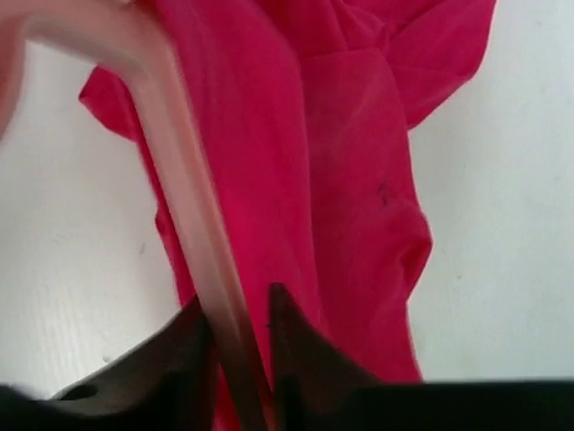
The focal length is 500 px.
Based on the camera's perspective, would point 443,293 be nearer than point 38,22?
No

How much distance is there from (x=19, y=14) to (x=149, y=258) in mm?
265

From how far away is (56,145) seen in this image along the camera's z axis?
0.33 metres

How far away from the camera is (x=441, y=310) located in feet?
1.19

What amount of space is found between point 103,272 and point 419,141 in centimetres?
24.0

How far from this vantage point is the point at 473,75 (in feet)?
1.19

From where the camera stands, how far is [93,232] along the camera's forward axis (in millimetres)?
329

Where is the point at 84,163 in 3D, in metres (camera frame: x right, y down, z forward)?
(-0.136, -0.035, 0.331)

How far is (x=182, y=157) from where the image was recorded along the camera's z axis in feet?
0.39

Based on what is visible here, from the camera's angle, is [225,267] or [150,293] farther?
[150,293]

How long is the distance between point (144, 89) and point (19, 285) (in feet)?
0.86

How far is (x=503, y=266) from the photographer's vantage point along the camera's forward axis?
37.3 centimetres

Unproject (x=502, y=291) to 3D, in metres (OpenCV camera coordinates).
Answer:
(0.157, 0.056, 0.371)

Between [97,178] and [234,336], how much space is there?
246 mm

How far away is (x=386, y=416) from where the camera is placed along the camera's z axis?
3.2 centimetres

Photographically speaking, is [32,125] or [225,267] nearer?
[225,267]

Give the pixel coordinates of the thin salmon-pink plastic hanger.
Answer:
[173, 139]

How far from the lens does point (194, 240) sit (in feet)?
0.39
